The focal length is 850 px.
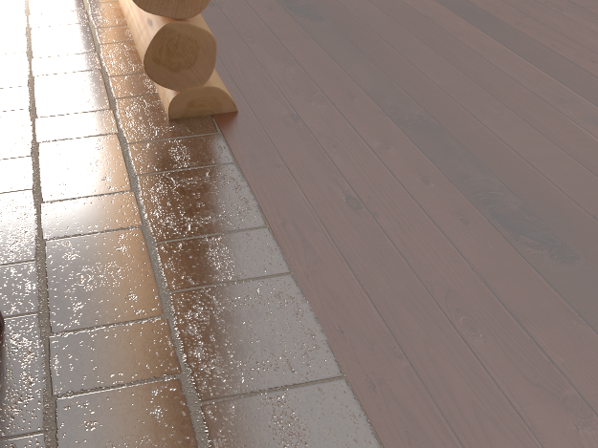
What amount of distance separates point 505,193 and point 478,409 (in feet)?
3.93

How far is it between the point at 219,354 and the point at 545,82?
2.53 m

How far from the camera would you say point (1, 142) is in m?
3.63

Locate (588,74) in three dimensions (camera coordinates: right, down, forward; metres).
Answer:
(1.45, -0.76, 4.34)

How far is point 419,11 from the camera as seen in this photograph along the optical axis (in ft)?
17.1

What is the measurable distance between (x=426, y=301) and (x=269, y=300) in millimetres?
489

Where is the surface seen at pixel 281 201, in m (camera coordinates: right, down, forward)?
(-0.07, -0.09, 3.22)

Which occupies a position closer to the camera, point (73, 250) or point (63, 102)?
point (73, 250)

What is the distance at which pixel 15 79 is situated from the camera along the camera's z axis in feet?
14.0

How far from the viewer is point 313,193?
10.7 feet

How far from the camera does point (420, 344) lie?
2.53 m

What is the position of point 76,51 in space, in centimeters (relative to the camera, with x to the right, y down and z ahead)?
(-124, -97, 462)

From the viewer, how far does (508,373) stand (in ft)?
7.97

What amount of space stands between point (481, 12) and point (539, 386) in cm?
333

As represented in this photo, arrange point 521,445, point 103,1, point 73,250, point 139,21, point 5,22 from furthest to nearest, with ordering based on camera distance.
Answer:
point 103,1, point 5,22, point 139,21, point 73,250, point 521,445

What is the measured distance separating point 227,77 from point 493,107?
1.31 metres

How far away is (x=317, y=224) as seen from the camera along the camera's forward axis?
10.1 ft

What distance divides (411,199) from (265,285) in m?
0.78

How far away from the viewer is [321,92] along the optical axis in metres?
4.13

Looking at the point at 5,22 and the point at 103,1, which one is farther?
the point at 103,1

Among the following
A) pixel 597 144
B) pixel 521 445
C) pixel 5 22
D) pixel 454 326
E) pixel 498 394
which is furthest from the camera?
pixel 5 22

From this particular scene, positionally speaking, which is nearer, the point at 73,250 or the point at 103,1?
the point at 73,250

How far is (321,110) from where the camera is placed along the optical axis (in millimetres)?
3943
